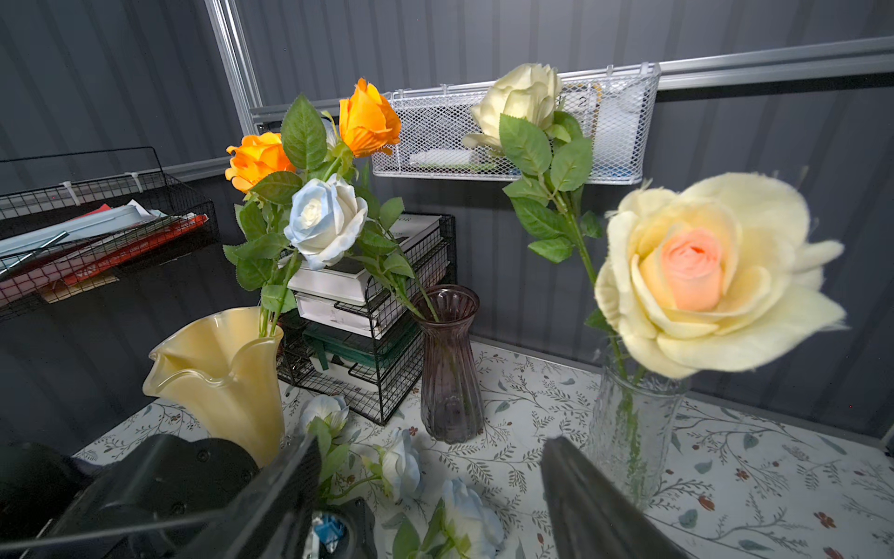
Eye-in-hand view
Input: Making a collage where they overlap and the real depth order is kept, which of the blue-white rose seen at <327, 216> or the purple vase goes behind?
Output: the purple vase
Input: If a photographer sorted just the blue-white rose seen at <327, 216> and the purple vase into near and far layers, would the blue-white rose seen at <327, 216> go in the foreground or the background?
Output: the foreground
